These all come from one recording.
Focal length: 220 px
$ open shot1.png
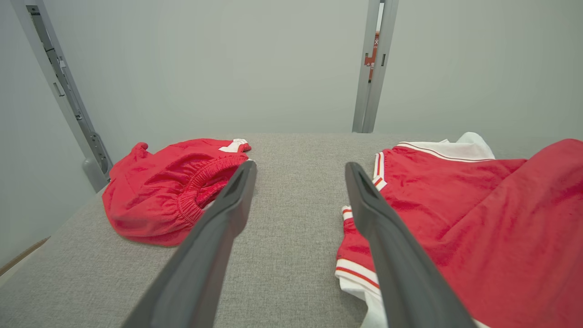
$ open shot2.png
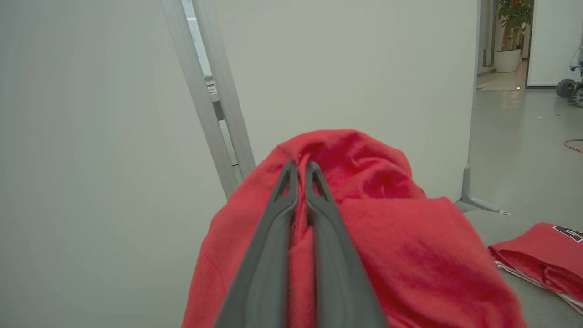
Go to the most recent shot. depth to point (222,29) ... 0.424 m
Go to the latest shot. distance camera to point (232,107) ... 0.460 m
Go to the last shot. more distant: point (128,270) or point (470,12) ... Point (470,12)
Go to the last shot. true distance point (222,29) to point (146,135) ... 0.246 m
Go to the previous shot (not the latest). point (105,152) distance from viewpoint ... 0.861 m
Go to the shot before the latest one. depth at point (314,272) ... 0.210 m
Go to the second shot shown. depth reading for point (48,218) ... 0.351 m
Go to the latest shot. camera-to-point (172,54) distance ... 0.397 m
